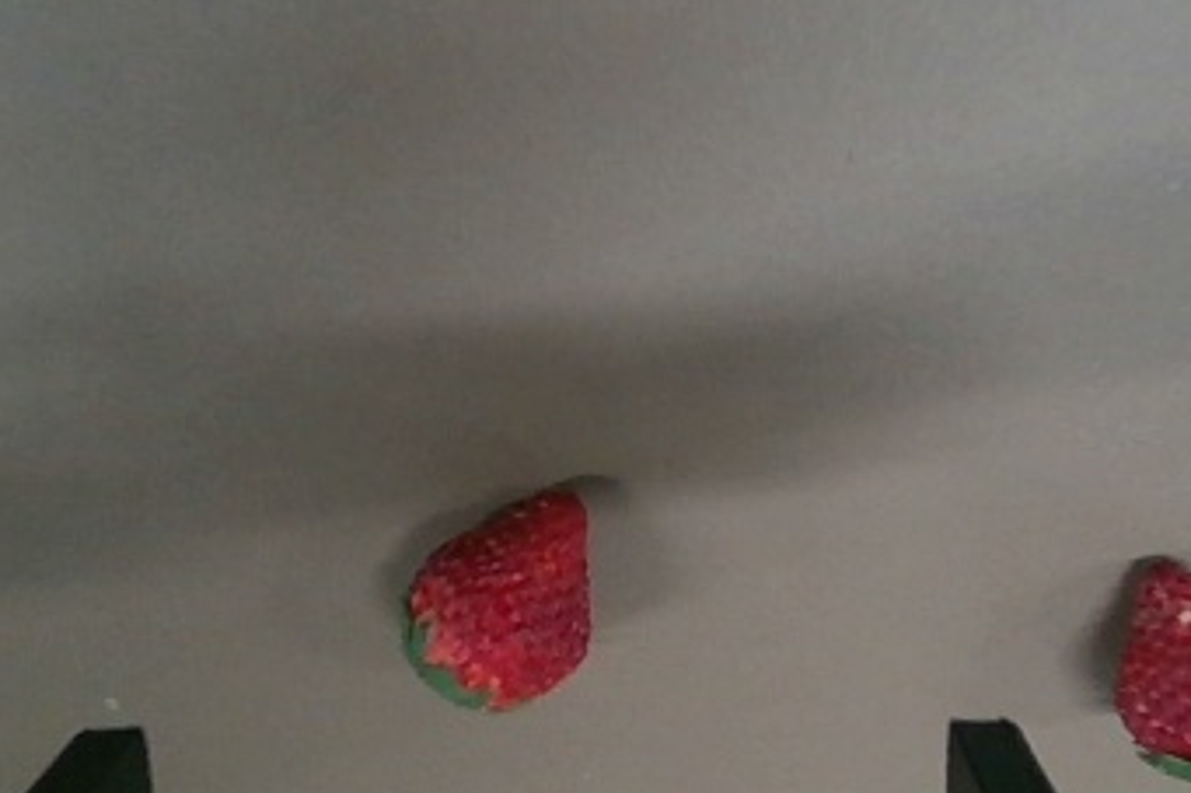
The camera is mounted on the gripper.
[request] Is the red strawberry at (497, 602)'s width under 7cm? Reply YES or NO.
[reply] YES
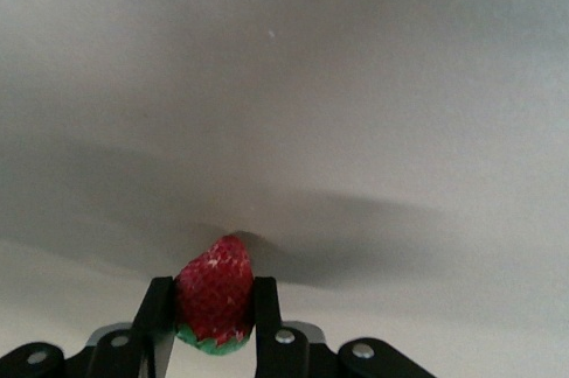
[request] Is the strawberry's width under 5.2cm? Reply YES or NO.
[reply] YES
